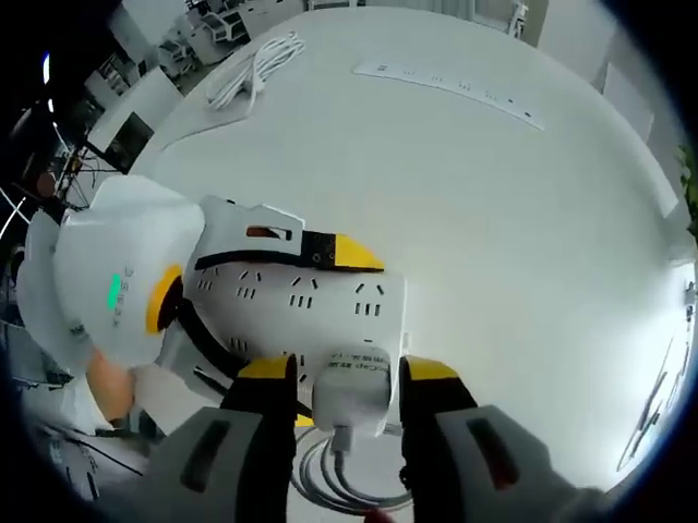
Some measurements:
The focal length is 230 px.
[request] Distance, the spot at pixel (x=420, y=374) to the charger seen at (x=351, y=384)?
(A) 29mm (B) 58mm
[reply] (A) 29mm
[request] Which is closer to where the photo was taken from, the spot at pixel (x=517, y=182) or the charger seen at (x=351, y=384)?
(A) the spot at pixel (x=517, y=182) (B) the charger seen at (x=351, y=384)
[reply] (B) the charger seen at (x=351, y=384)
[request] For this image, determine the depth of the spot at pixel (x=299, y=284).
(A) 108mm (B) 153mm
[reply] (B) 153mm
